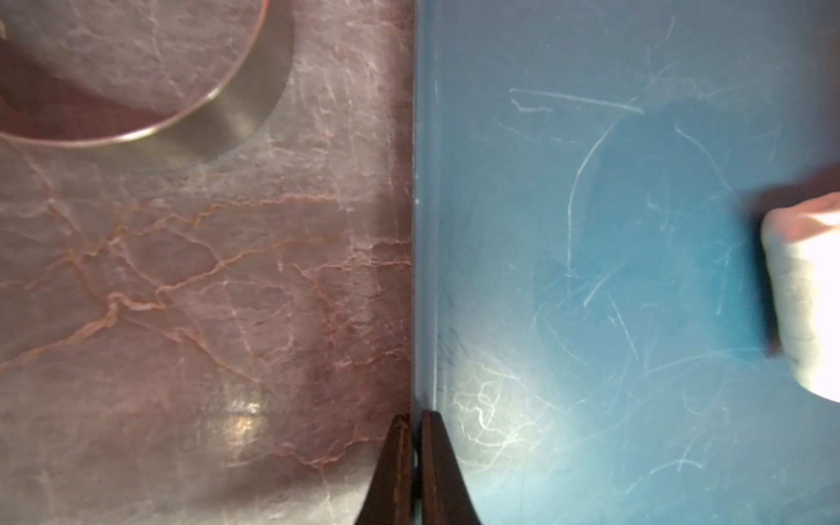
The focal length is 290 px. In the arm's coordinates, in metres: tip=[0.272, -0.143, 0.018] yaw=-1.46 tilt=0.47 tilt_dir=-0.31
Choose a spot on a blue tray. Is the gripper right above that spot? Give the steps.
Blue tray: at (617, 126)
Where the gripper would land: (412, 413)
Gap right in the picture ≈ 0.071 m
Gap up in the picture ≈ 0.094 m
Picture right, in the arm's axes = (cos(yaw), sin(yaw)) = (cos(-1.46), sin(-1.46)) = (0.111, -0.994)
Picture up, in the arm's axes = (-sin(yaw), cos(yaw)) = (0.994, 0.111)
Move = gap right × picture right + gap up × picture up = 0.071 × (0.111, -0.994) + 0.094 × (0.994, 0.111) = (0.101, -0.060) m
Goal = tip + move = (0.272, -0.143) + (0.101, -0.060) = (0.373, -0.203) m
Distance to move = √(0.101² + (-0.060)²) = 0.117 m
Lined up (within 0.02 m)? 0.117 ≥ 0.02, so no
